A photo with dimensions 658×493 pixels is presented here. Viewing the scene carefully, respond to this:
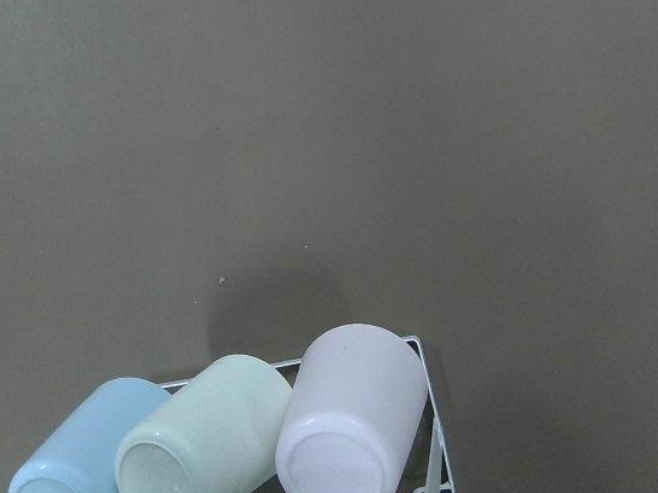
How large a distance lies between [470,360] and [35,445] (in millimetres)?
354

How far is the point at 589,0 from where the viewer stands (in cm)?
38.7

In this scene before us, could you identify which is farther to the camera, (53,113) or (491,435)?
(53,113)

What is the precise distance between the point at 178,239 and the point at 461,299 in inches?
8.64

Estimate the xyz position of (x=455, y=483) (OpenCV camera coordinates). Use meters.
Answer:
(0.090, 0.170, 0.405)

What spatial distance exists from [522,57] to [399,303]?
7.72 inches

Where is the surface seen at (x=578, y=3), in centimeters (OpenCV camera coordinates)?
(17.5, -17.1, 38.9)

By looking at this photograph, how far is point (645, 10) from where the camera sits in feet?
1.250

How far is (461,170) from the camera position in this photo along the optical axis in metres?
0.403

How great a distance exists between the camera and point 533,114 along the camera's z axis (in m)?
0.394

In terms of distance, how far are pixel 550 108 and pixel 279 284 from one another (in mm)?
233

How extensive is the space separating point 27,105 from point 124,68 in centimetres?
9.0

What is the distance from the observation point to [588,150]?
1.272 feet

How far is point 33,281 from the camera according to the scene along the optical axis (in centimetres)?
46.3

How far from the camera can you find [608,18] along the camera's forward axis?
0.385 meters

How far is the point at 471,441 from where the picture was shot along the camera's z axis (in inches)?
15.84

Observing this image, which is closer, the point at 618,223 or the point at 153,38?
the point at 618,223

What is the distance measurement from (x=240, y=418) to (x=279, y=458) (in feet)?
0.121

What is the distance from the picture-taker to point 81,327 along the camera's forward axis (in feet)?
1.494

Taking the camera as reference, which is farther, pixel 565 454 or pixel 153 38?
pixel 153 38

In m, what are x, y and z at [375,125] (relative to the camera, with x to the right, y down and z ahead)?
(0.034, -0.089, 0.414)
